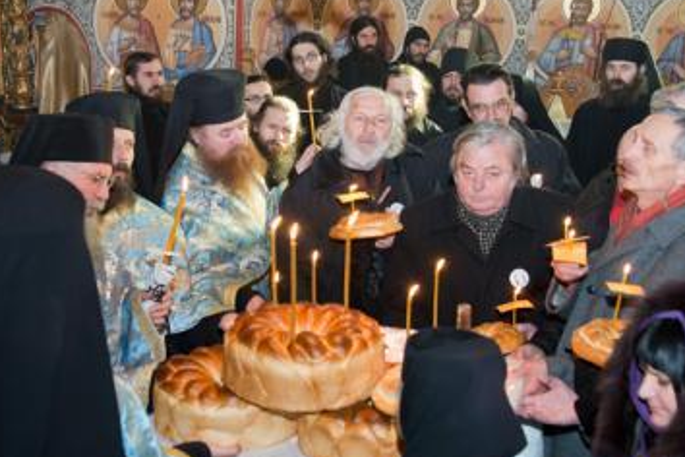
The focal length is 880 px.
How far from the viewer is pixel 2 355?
1733mm

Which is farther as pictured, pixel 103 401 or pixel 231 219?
pixel 231 219

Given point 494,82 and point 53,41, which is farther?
point 53,41

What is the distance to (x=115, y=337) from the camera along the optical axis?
3186 millimetres

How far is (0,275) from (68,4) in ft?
31.3

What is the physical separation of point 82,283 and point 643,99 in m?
6.65

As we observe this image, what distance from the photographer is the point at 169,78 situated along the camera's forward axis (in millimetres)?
10634

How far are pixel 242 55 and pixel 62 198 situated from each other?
899 cm

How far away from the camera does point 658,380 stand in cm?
225

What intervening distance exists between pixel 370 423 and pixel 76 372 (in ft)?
3.92

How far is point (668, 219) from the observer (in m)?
3.44

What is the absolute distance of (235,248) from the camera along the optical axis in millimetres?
4538

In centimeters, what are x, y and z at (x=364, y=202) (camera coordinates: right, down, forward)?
(11, -14, 460)

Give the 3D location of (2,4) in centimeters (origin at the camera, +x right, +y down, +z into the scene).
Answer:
(-327, -216, 834)

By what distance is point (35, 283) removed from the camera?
1.76 metres

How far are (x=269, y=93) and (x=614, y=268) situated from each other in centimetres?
384

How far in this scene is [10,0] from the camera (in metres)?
8.41

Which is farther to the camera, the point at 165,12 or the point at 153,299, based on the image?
the point at 165,12

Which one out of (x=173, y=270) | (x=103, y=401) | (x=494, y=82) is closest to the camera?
(x=103, y=401)

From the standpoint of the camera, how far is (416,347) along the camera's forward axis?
2064 mm

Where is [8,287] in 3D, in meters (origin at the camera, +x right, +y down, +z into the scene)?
(-0.68, 0.12, 1.74)

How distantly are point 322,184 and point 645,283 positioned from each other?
1839mm

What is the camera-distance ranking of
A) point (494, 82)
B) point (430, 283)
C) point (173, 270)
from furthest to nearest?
point (494, 82) → point (430, 283) → point (173, 270)
